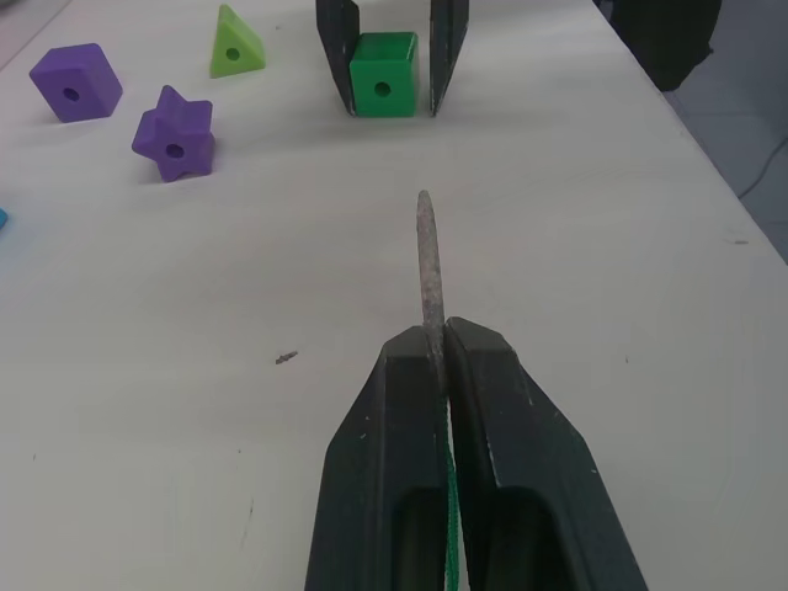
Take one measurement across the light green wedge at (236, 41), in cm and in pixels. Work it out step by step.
Actual size ≈ 2.8 cm
Opposite edges: (214, 41), (261, 41)
Size in the image = 261 - 214 = 47 px
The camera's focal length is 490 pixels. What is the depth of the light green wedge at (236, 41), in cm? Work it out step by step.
Distance = focal length * actual size / size in the image = 490 * 2.8 / 47 = 29.2 cm
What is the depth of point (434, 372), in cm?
7.7
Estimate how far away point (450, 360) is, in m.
0.087
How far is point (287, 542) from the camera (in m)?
0.118
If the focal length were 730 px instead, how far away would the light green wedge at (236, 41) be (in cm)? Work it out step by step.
Distance = focal length * actual size / size in the image = 730 * 2.8 / 47 = 43.5 cm
